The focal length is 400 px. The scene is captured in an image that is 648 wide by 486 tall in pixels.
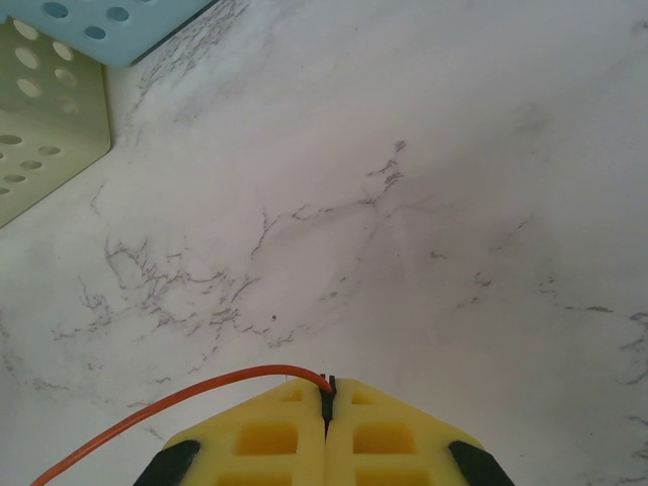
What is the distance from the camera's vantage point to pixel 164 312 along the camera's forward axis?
0.539 ft

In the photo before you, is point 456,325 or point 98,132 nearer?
point 456,325

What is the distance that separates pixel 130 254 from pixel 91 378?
0.060 meters

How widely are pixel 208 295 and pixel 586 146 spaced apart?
5.16 inches

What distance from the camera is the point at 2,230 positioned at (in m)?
0.237

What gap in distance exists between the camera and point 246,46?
0.522 feet

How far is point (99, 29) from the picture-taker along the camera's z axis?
16.3 cm

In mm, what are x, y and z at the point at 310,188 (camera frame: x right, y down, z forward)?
(-5, -20, 137)

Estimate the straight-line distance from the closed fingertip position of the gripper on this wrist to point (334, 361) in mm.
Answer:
33

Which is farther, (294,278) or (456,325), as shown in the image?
(294,278)

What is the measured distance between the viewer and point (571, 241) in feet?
0.325

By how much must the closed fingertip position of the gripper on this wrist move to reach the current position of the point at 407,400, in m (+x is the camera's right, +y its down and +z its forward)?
(0.023, 0.009, 0.020)

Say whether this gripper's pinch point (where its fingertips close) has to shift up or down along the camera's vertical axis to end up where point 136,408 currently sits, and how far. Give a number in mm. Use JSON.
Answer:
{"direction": "down", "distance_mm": 32}

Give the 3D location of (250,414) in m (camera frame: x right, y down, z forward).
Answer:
(-0.013, 0.031, 0.072)

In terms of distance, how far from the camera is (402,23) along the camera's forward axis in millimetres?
128

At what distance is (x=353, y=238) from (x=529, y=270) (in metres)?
0.051

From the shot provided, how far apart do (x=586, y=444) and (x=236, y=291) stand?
0.113m

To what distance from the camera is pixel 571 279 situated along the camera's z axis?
0.322 ft

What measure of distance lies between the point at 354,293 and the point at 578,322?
60 mm

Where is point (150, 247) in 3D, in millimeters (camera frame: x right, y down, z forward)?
(-75, 1, 173)

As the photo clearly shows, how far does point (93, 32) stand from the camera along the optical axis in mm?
164

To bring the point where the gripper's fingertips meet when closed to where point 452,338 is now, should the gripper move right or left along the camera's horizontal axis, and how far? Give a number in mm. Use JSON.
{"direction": "right", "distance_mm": 35}

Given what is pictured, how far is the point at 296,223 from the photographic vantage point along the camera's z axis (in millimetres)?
138

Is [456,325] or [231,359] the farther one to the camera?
[231,359]

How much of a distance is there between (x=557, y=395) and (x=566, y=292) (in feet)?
0.083

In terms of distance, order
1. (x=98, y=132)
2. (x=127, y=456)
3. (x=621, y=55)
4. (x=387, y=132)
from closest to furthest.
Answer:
(x=621, y=55) → (x=387, y=132) → (x=127, y=456) → (x=98, y=132)

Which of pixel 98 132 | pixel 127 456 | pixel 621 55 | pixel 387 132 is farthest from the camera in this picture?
pixel 98 132
